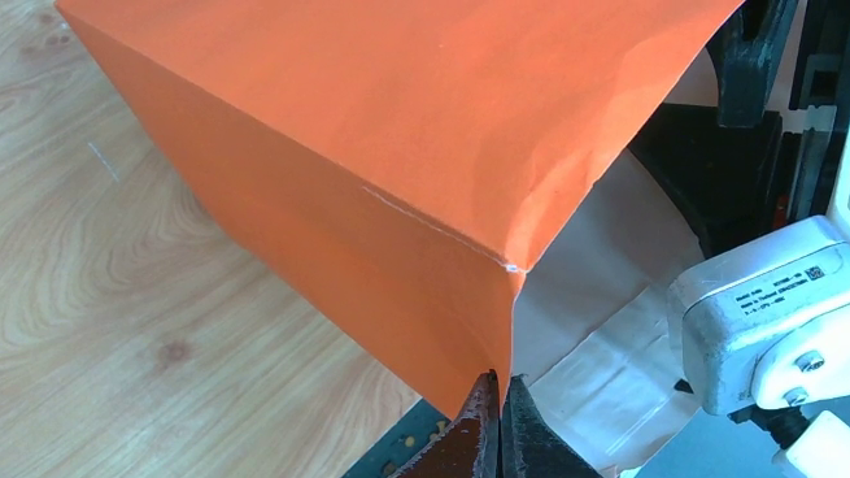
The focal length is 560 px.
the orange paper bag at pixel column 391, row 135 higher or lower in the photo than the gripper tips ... Higher
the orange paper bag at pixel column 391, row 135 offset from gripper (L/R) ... Left: 2cm
